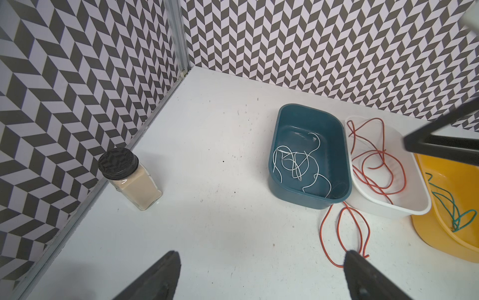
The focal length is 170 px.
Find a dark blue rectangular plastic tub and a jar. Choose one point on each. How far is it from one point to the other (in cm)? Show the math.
Dark blue rectangular plastic tub: pixel (300, 120), depth ≈ 48.1 cm
Jar: pixel (120, 167), depth ≈ 24.6 cm
Gap across the image ≈ 35.3 cm
Depth gap = 48.1 − 24.6 = 23.5 cm
Straight-line distance = √(gap across the image² + depth gap²) = √(35.3² + 23.5²) = 42.4 cm
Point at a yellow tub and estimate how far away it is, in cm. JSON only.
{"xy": [446, 171], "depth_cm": 47.6}
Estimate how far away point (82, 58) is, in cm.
30.7
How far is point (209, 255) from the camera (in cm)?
28.2
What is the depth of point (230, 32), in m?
0.553
